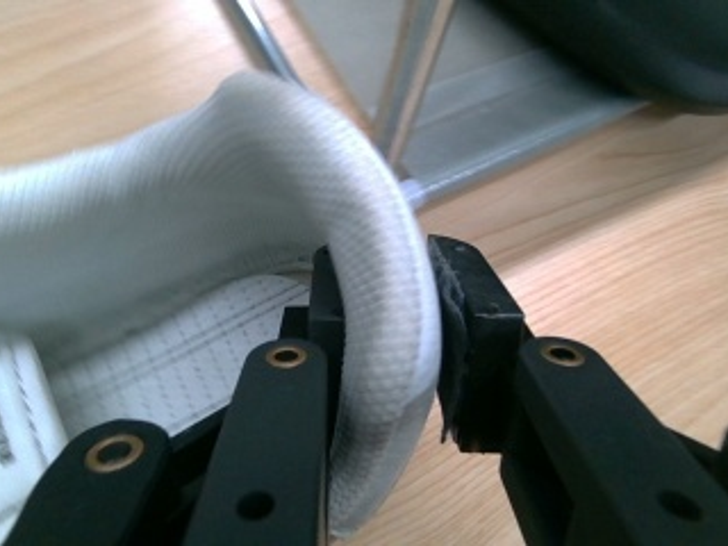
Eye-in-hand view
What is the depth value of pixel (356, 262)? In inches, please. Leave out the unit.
3.1
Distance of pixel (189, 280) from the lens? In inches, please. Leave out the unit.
5.3
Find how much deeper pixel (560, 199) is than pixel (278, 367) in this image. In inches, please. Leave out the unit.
5.0
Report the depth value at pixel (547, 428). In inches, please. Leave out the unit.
2.6
